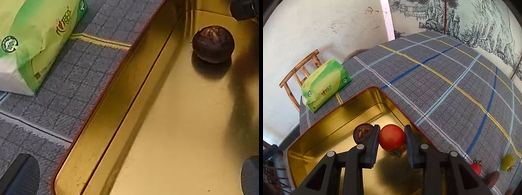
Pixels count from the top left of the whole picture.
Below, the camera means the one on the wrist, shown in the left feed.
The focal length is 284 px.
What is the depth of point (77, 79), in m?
0.251
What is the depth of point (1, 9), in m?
0.234
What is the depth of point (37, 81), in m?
0.242
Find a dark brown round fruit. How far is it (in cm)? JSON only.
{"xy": [213, 42], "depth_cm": 23.1}
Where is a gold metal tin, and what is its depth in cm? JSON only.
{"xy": [120, 90], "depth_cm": 19.4}
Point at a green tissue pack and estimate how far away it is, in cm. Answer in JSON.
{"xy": [20, 29], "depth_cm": 23.3}
